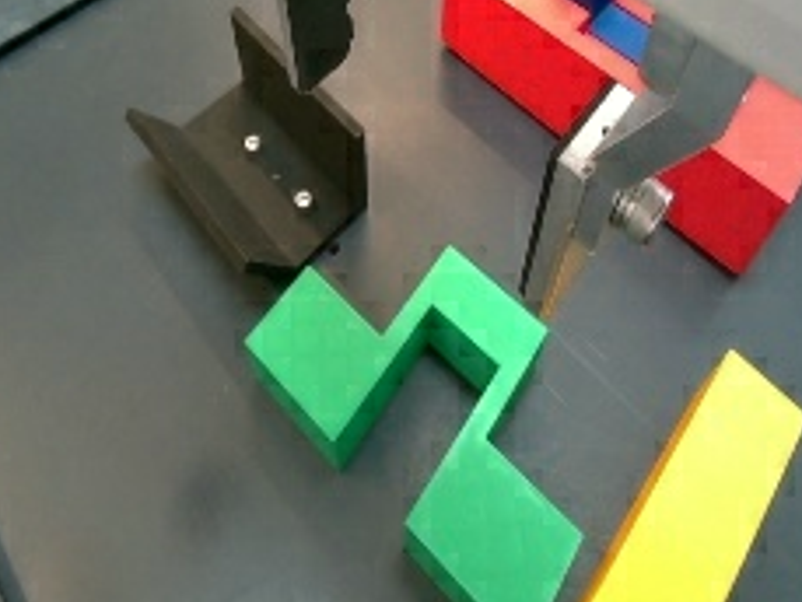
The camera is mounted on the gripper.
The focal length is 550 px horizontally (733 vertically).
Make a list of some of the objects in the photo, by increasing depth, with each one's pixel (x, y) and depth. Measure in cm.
black metal bracket: [271, 173]; 34.2 cm
blue block: [614, 26]; 34.7 cm

